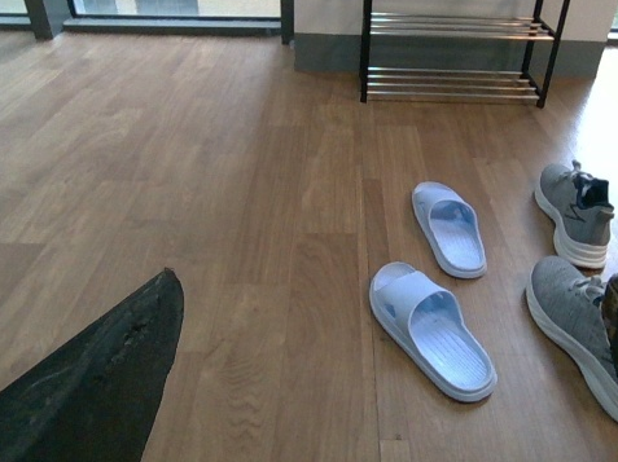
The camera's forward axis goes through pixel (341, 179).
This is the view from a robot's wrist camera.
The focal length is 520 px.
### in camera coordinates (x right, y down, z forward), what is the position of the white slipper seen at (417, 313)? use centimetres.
[10.9, 19.3, 73.9]

